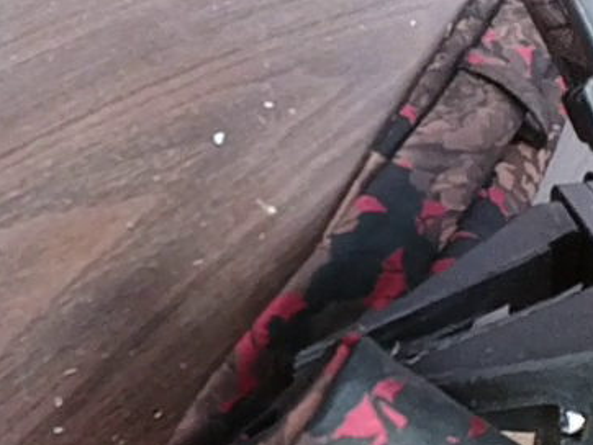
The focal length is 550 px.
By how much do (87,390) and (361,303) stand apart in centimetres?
7.7

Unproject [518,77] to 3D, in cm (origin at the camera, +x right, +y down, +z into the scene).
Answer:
(8.9, -6.0, 20.7)

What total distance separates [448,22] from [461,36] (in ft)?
0.046

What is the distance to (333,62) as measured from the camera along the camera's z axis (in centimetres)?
18.8

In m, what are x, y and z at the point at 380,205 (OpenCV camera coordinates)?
(0.025, -0.005, 0.162)

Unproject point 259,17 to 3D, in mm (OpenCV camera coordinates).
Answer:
(-13, -70, 180)

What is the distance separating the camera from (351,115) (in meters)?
0.184

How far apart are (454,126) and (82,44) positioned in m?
0.125

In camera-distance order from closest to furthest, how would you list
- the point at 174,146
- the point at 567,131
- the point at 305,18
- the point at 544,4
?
1. the point at 544,4
2. the point at 174,146
3. the point at 305,18
4. the point at 567,131

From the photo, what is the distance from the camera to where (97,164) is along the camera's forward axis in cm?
14.1

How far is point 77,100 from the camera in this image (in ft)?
0.472

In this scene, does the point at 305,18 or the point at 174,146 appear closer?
the point at 174,146

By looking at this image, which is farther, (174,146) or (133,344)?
(174,146)

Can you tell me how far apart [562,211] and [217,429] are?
0.101 m

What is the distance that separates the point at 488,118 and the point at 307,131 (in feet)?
0.235

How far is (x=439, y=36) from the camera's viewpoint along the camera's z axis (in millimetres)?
219

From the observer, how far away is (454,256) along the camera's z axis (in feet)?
0.565

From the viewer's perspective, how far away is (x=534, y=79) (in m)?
0.213

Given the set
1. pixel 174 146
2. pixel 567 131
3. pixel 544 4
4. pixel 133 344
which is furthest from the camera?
pixel 567 131

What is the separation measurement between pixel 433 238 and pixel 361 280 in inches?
1.22

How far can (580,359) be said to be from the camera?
8.5cm

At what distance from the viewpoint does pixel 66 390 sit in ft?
0.395

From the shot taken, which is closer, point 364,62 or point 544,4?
point 544,4
